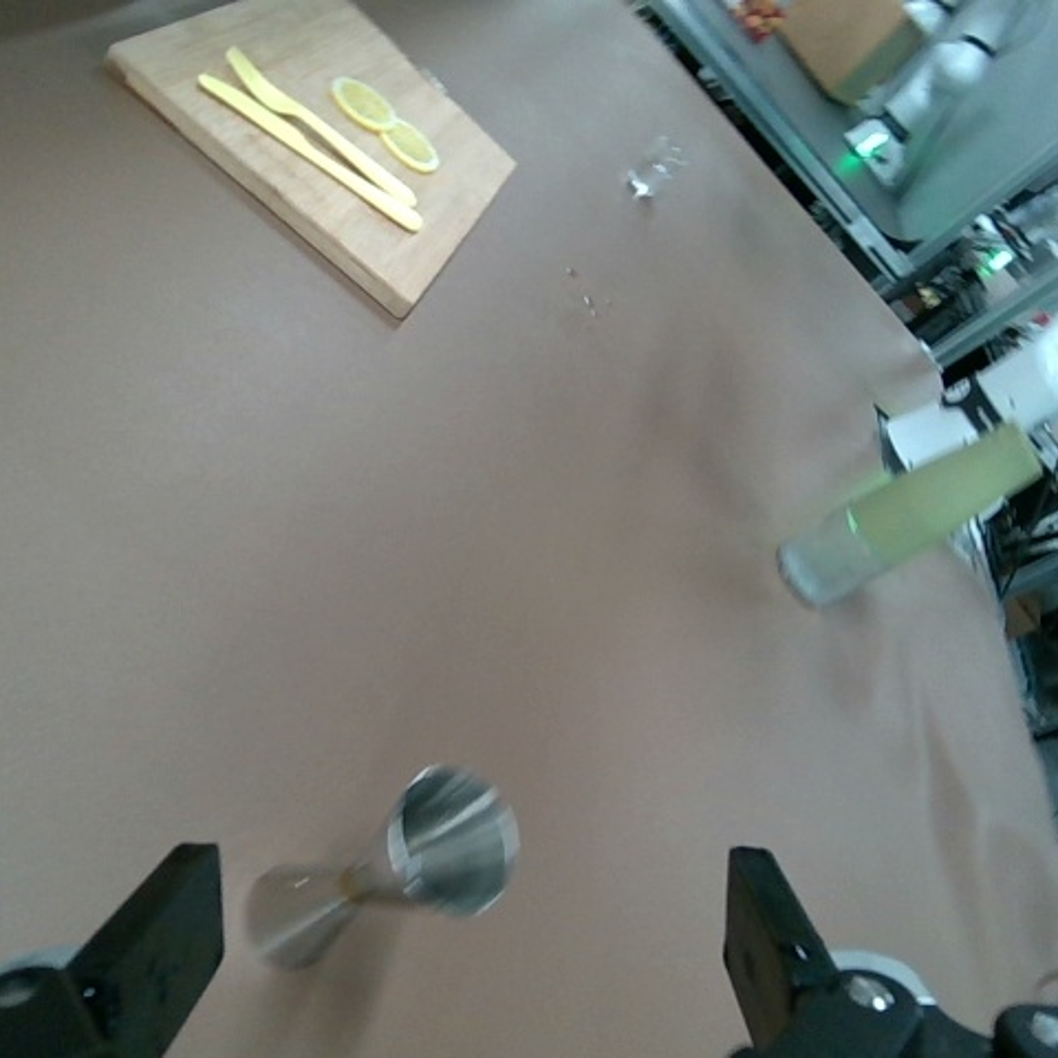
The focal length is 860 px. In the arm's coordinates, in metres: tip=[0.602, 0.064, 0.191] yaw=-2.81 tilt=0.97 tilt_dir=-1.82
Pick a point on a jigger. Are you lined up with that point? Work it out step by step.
Jigger: pixel (397, 856)
Going straight down, the gripper lands at: (131, 1021)
Offset right in the image ≈ 0.048 m
Offset up in the image ≈ 0.042 m
Image right, in the arm's axes = (cos(yaw), sin(yaw)) = (cos(-2.81), sin(-2.81)) = (-0.946, -0.326)
Image up, in the arm's axes = (-sin(yaw), cos(yaw)) = (0.326, -0.946)
Move = offset right × image right + offset up × image up = 0.048 × (-0.946, -0.326) + 0.042 × (0.326, -0.946) = (-0.032, -0.055) m
Target = tip + move = (0.602, 0.064) + (-0.032, -0.055) = (0.570, 0.009) m
Distance to move = √((-0.032)² + (-0.055)²) = 0.064 m
Lined up (within 0.02 m)? 0.064 ≥ 0.02, so no
